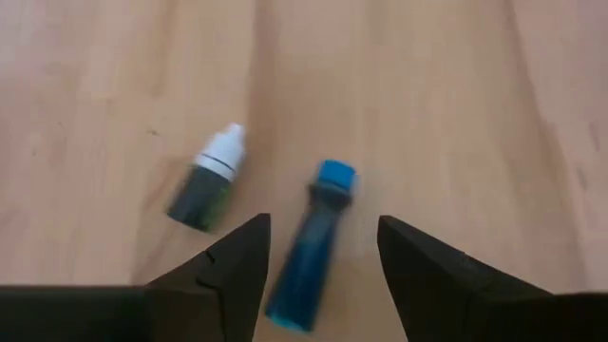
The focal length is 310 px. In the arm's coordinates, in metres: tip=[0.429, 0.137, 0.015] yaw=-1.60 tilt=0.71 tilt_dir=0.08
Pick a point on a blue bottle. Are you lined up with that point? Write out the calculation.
Blue bottle: pixel (313, 249)
Spot straight below the gripper: (331, 229)
Offset right in the picture ≈ -0.007 m
Offset up in the picture ≈ -0.007 m
Picture right, in the arm's axes = (cos(yaw), sin(yaw)) = (cos(-1.60), sin(-1.60)) = (-0.029, -1.000)
Picture up, in the arm's axes = (-sin(yaw), cos(yaw)) = (1.000, -0.029)
Move = offset right × picture right + offset up × picture up = -0.007 × (-0.029, -1.000) + (-0.007) × (1.000, -0.029) = (-0.007, 0.007) m
Goal = tip + move = (0.429, 0.137) + (-0.007, 0.007) = (0.422, 0.144) m
Length of the move = √((-0.007)² + 0.007²) = 0.010 m
Lined up (within 0.02 m)? 0.010 < 0.02, so yes
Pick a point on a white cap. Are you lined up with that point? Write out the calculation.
White cap: pixel (224, 148)
Spot straight below the gripper: (331, 229)
Offset right in the picture ≈ -0.044 m
Offset up in the picture ≈ 0.035 m
Picture right, in the arm's axes = (cos(yaw), sin(yaw)) = (cos(-1.60), sin(-1.60)) = (-0.029, -1.000)
Picture up, in the arm's axes = (-sin(yaw), cos(yaw)) = (1.000, -0.029)
Move = offset right × picture right + offset up × picture up = -0.044 × (-0.029, -1.000) + 0.035 × (1.000, -0.029) = (0.036, 0.043) m
Goal = tip + move = (0.429, 0.137) + (0.036, 0.043) = (0.465, 0.180) m
Length of the move = √(0.036² + 0.043²) = 0.056 m
Lined up (within 0.02 m)? 0.056 ≥ 0.02, so no
